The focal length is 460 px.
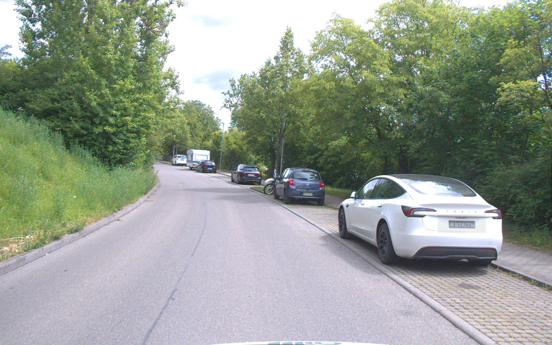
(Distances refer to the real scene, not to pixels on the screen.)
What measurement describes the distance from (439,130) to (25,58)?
725 inches

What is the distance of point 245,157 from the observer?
5403 cm

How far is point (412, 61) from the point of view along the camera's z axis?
1848cm

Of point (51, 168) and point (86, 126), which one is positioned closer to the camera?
point (51, 168)

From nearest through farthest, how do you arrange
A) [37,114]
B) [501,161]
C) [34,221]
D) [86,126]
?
[34,221] → [501,161] → [86,126] → [37,114]

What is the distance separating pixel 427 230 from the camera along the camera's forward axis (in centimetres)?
700

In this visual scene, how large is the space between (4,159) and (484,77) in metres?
13.7

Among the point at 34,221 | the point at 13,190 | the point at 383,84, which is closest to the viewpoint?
the point at 34,221

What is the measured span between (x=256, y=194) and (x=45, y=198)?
13894 mm

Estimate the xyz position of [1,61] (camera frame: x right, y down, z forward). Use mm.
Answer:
(-14545, -5393, 24159)

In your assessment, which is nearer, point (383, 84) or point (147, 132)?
point (383, 84)

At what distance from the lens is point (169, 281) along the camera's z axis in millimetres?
6418

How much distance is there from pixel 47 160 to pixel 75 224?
3.86 m

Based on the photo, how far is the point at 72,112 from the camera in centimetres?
2055

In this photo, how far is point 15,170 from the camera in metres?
11.9

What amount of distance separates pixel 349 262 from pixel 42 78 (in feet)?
70.2

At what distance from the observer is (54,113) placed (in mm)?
20519

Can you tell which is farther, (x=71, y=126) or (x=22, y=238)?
(x=71, y=126)

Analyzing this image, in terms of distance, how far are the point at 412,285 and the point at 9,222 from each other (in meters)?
7.24

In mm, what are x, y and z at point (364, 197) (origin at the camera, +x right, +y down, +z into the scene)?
(1738, 551, 9614)

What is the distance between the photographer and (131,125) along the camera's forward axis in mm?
20547

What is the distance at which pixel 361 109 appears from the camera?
20522 mm

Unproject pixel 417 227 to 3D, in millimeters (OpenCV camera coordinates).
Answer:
(2082, 838, 7029)
